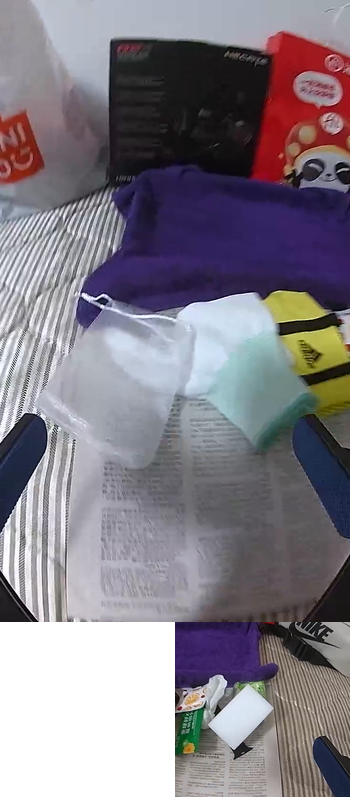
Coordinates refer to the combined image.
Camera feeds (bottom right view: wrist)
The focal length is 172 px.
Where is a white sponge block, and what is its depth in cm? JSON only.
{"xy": [242, 715], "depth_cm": 23.3}
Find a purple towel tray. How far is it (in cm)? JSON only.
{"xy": [192, 648], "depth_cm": 39.9}
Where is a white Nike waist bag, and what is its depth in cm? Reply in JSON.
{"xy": [343, 623], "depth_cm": 29.6}
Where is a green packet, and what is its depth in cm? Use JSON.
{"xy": [189, 730], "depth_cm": 24.5}
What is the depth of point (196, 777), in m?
0.212
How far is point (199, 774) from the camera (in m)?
0.216
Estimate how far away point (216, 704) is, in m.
0.264
